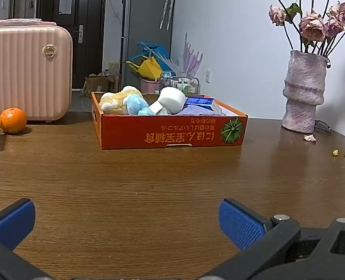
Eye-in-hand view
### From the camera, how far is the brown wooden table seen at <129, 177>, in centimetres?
45.5 centimetres

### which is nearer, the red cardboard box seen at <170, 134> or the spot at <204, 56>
The red cardboard box seen at <170, 134>

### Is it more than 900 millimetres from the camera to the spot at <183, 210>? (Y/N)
N

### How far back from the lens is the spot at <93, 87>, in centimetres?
422.3 centimetres

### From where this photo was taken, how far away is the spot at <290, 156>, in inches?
24.4 inches

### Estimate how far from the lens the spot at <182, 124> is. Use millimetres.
582 millimetres

